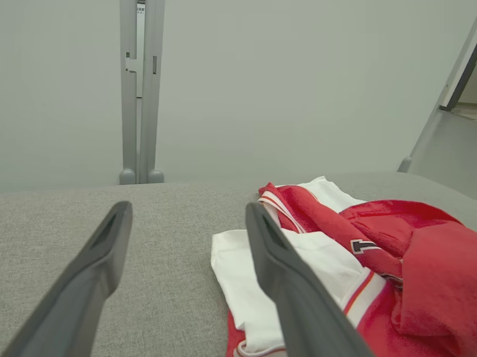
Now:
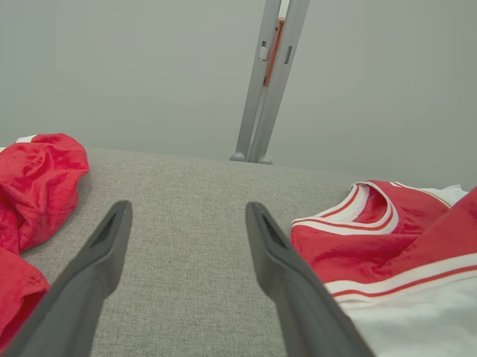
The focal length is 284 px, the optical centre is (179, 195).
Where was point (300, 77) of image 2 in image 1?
[171, 87]
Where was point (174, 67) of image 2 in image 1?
[33, 86]
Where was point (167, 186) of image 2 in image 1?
[2, 241]
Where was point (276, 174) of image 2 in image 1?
[144, 197]
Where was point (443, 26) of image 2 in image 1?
[290, 29]
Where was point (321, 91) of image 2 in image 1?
[194, 99]
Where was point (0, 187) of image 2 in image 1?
out of view
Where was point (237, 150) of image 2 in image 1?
[124, 166]
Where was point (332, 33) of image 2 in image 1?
[193, 41]
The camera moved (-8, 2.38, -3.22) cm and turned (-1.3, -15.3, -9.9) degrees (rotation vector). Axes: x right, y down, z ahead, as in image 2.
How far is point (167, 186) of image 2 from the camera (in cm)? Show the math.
Same point in image 1: (2, 241)
Lens distortion: small
With the camera's turn undone = (2, 241) rotated by (1.3, 15.3, 9.9) degrees = (90, 208)
Disparity in x = 90 − 167 = -77 px
Pixels from centre = 90 − 179 = -89 px
Depth = (focal length × move right − pixels from centre × move ahead) / disparity = (284 × (-8) − (-89) × (-3.22)) / (-77) = (-2272 − 286.58) / (-77) = -2558.58 / (-77) = 33.2 cm
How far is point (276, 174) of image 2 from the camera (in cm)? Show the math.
Same point in image 1: (144, 197)
Lens distortion: small
With the camera's turn undone = (144, 197) rotated by (1.3, 15.3, 9.9) degrees = (221, 191)
Disparity in x = 221 − 276 = -55 px
Pixels from centre = 221 − 179 = 42 px
Depth = (focal length × move right − pixels from centre × move ahead) / disparity = (284 × (-8) − 42 × (-3.22)) / (-55) = (-2272 − (-135.24)) / (-55) = -2136.76 / (-55) = 38.9 cm
